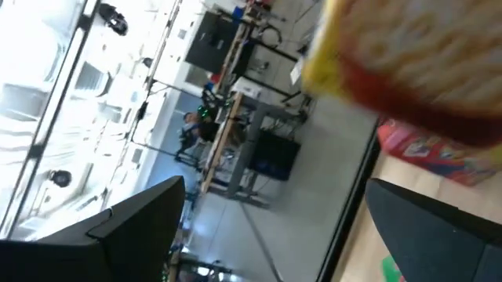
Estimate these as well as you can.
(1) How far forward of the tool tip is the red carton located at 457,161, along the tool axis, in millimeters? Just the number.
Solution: 155
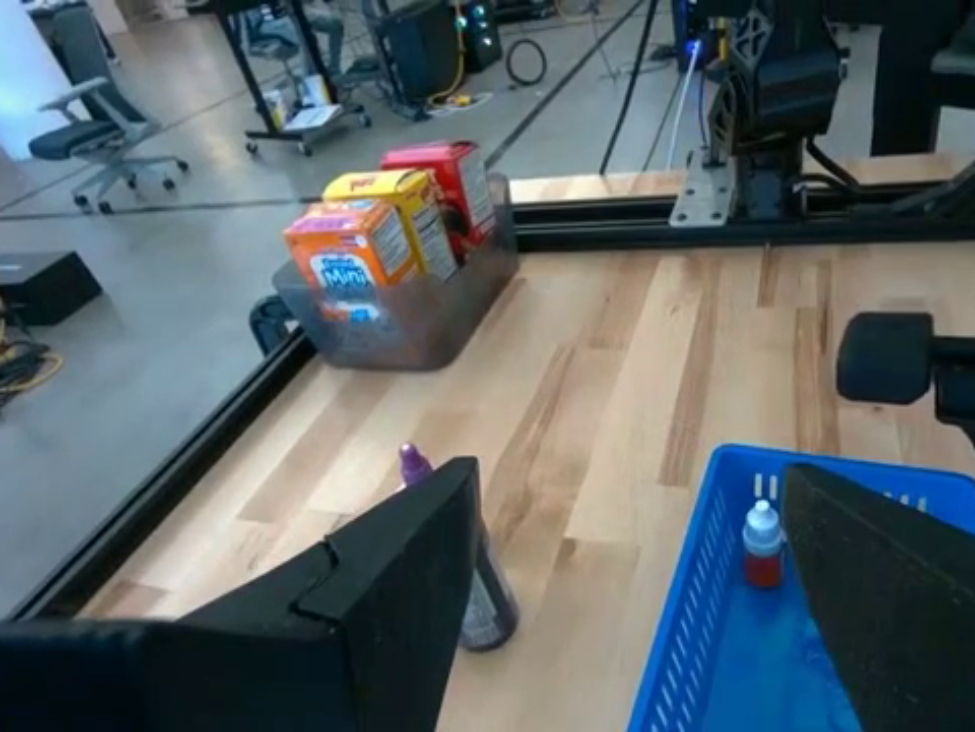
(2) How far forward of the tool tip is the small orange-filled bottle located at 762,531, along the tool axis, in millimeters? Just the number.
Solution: 155
